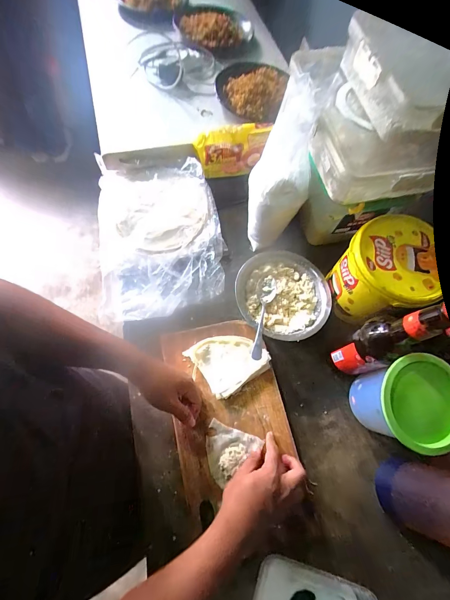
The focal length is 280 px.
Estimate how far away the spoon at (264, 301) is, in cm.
52.7
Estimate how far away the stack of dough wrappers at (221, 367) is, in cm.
50.7
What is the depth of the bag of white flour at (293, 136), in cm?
51.1
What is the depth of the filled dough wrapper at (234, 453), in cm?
45.8
